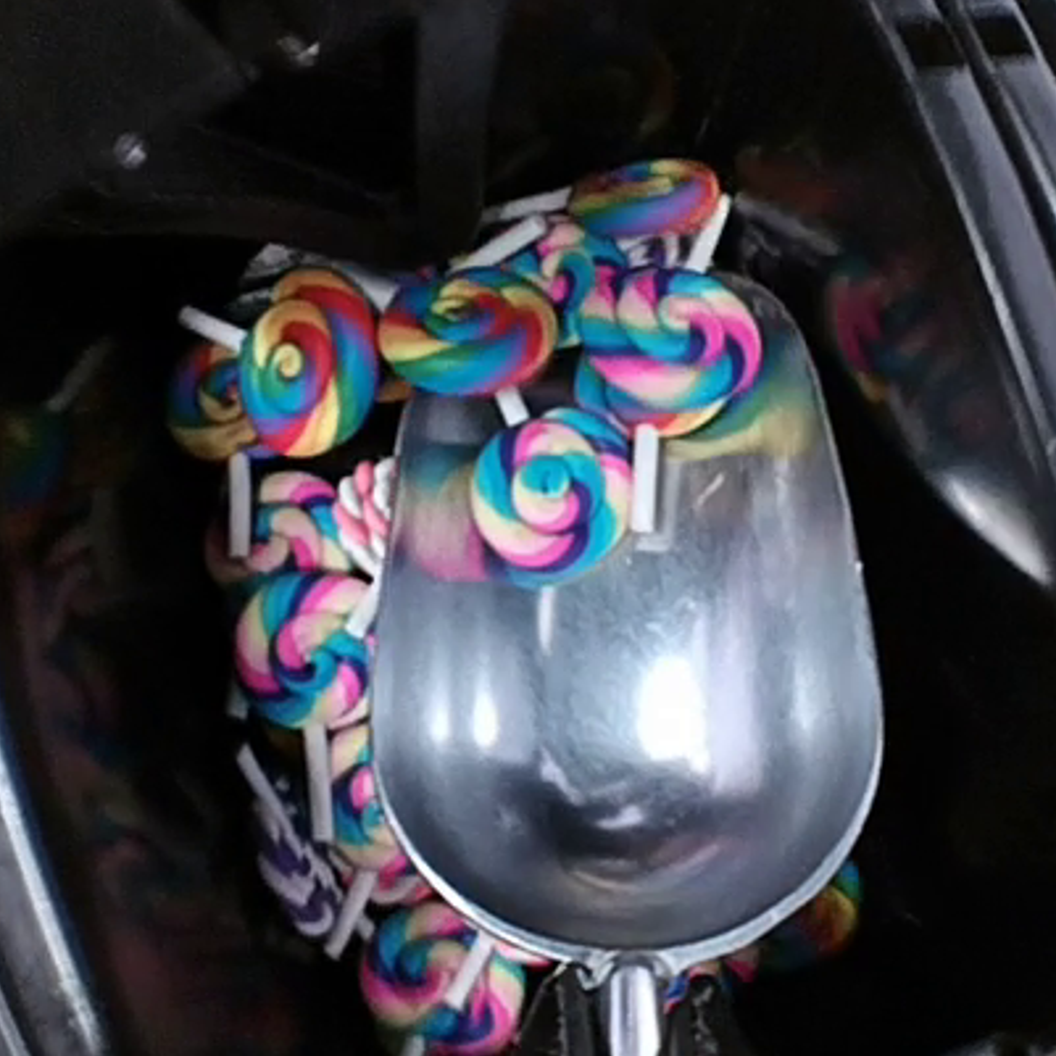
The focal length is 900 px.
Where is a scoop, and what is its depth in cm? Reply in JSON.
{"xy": [625, 762], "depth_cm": 10.2}
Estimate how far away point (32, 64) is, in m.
0.03
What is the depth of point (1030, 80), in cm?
8.1
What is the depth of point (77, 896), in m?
0.07
